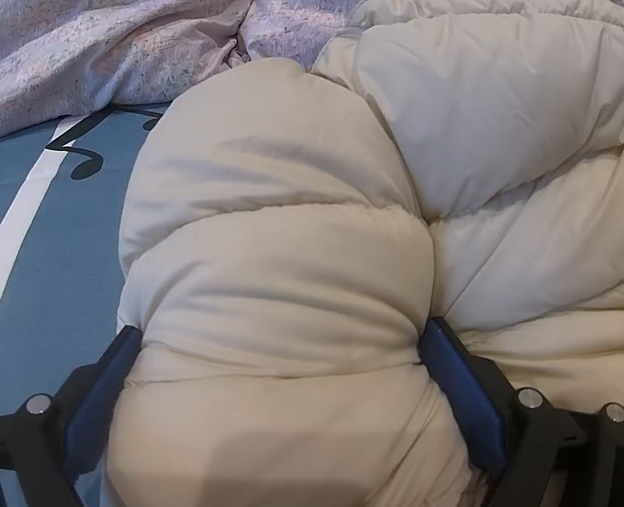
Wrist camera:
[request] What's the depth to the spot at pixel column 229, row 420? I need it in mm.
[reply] The camera is 70 mm from the spot at pixel column 229, row 420.
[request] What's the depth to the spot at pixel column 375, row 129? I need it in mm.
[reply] The camera is 93 mm from the spot at pixel column 375, row 129.
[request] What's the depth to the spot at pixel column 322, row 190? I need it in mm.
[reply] The camera is 88 mm from the spot at pixel column 322, row 190.
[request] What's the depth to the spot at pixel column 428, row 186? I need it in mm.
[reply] The camera is 99 mm from the spot at pixel column 428, row 186.
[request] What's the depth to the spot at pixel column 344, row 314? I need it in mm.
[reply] The camera is 85 mm from the spot at pixel column 344, row 314.
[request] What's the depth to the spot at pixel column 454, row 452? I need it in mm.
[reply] The camera is 74 mm from the spot at pixel column 454, row 452.
